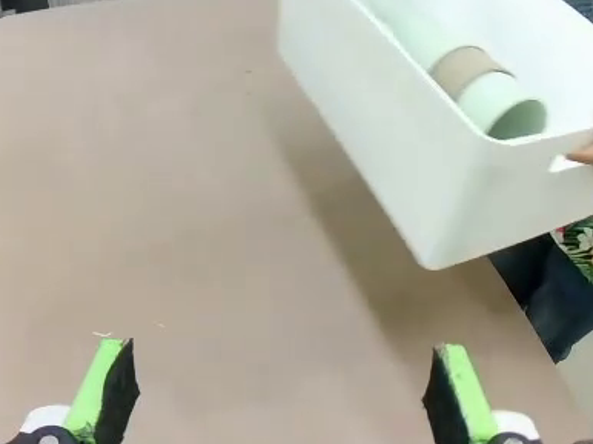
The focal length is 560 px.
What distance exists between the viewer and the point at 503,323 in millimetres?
573

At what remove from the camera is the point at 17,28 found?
888mm

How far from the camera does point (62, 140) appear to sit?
699 mm

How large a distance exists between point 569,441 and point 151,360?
428 millimetres

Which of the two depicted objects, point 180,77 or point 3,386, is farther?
point 180,77

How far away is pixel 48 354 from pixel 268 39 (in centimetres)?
64.5

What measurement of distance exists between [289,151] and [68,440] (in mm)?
653

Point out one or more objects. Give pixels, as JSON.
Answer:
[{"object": "mint cup", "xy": [501, 109]}]

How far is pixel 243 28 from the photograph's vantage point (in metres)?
0.933

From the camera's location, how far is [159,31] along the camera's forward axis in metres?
0.905

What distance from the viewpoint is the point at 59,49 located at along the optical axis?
0.850 metres

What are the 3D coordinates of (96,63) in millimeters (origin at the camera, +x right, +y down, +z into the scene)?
(-325, -257, 826)

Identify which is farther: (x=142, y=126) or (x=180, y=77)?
(x=180, y=77)

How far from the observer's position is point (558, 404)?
51.0cm

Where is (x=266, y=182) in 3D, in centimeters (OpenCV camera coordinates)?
(-3.7, -5.0, 68.3)

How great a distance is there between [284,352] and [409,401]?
0.132 m

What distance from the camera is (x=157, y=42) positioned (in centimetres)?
88.1

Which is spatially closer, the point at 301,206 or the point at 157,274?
the point at 157,274
